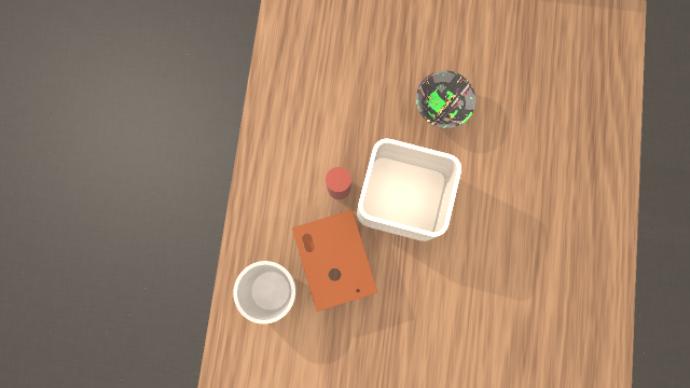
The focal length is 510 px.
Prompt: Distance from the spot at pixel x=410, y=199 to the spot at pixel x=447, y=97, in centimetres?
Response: 16.5

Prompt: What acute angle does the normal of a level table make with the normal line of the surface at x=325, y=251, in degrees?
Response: 0

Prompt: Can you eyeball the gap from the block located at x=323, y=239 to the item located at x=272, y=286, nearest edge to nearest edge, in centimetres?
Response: 1.7

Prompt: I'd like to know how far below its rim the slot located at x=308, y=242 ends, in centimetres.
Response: 0.8

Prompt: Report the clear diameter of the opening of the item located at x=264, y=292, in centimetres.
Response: 7.1

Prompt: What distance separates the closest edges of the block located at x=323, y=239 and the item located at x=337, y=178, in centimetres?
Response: 2.3

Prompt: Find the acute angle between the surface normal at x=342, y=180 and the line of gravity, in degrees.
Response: 0

